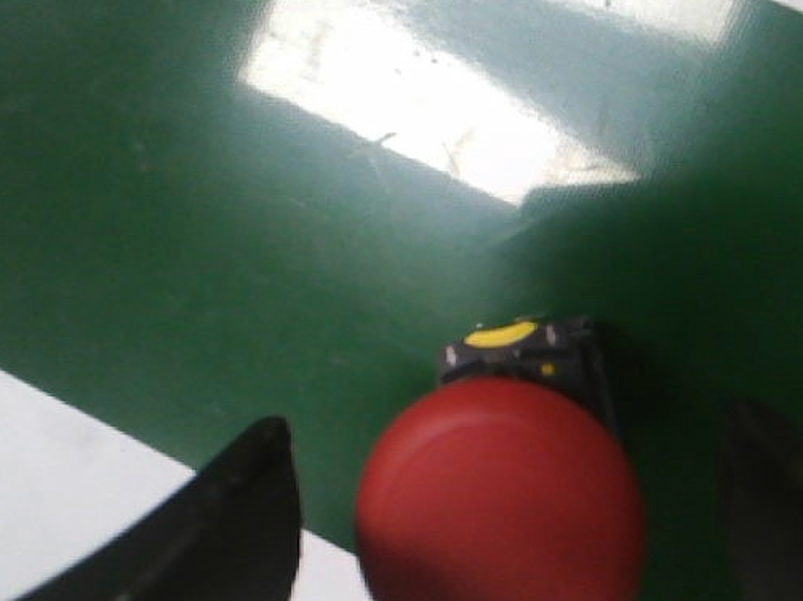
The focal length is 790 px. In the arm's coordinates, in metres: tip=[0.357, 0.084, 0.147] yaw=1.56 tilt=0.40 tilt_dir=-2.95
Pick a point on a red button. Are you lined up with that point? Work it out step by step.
Red button: pixel (499, 517)
Spot straight below the gripper: (519, 470)
Gap right in the picture ≈ -0.002 m
Gap up in the picture ≈ -0.004 m
Picture right, in the arm's axes = (cos(yaw), sin(yaw)) = (cos(1.56), sin(1.56)) = (0.011, 1.000)
Picture up, in the arm's axes = (-sin(yaw), cos(yaw)) = (-1.000, 0.011)
Move = gap right × picture right + gap up × picture up = -0.002 × (0.011, 1.000) + (-0.004) × (-1.000, 0.011) = (0.004, -0.002) m
New position = tip + move = (0.357, 0.084) + (0.004, -0.002) = (0.361, 0.082) m
Length of the move = √(0.004² + (-0.002)²) = 0.004 m
Lined up (within 0.02 m)? 0.004 < 0.02, so yes
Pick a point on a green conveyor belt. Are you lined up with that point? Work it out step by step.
Green conveyor belt: pixel (234, 208)
Spot straight below the gripper: (519, 470)
Gap right in the picture ≈ -0.071 m
Gap up in the picture ≈ 0.046 m
Picture right, in the arm's axes = (cos(yaw), sin(yaw)) = (cos(1.56), sin(1.56)) = (0.011, 1.000)
Picture up, in the arm's axes = (-sin(yaw), cos(yaw)) = (-1.000, 0.011)
Move = gap right × picture right + gap up × picture up = -0.071 × (0.011, 1.000) + 0.046 × (-1.000, 0.011) = (-0.047, -0.070) m
New position = tip + move = (0.357, 0.084) + (-0.047, -0.070) = (0.310, 0.014) m
Length of the move = √((-0.047)² + (-0.070)²) = 0.084 m
Lined up (within 0.02 m)? 0.084 ≥ 0.02, so no
